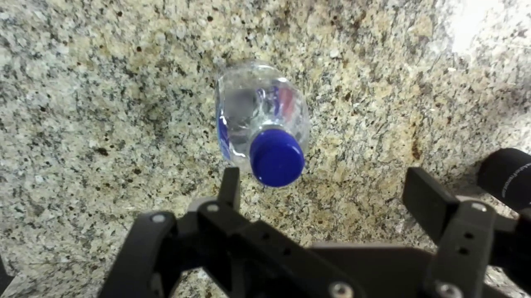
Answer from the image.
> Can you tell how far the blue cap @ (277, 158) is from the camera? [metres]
0.164 metres
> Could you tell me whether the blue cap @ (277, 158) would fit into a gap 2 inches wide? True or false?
True
